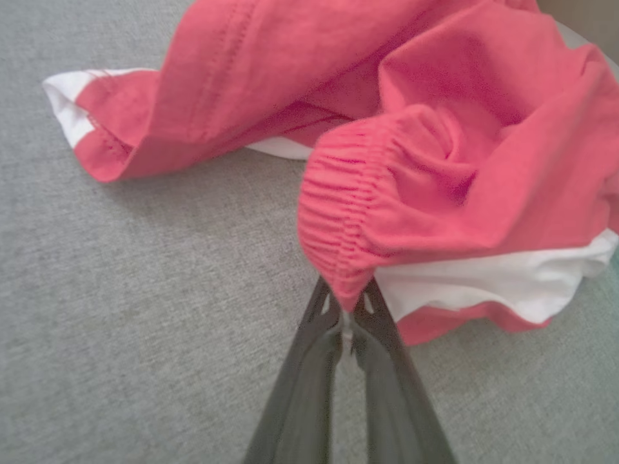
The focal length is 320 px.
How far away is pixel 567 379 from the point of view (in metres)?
0.14

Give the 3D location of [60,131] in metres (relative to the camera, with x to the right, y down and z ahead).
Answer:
(-0.100, -0.040, 0.137)

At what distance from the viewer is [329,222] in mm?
78

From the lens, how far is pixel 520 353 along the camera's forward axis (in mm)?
136

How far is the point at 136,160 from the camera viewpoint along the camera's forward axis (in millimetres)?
114

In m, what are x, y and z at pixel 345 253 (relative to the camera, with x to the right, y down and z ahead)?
(0.009, 0.005, 0.076)

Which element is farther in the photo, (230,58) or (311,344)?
(230,58)

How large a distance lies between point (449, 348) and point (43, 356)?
0.14 m

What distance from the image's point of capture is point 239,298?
11.8 centimetres

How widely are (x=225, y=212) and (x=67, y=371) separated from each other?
2.84 inches

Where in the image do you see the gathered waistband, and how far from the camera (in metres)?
[333, 219], 0.077 metres

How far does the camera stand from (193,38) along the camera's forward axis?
100 mm

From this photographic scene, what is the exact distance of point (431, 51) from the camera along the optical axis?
116 millimetres

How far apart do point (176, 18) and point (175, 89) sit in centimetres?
12.8

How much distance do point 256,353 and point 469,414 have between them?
90mm

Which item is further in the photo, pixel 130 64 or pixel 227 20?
pixel 130 64

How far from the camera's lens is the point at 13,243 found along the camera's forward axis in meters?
0.11

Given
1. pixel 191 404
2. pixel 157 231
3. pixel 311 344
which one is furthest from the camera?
pixel 157 231
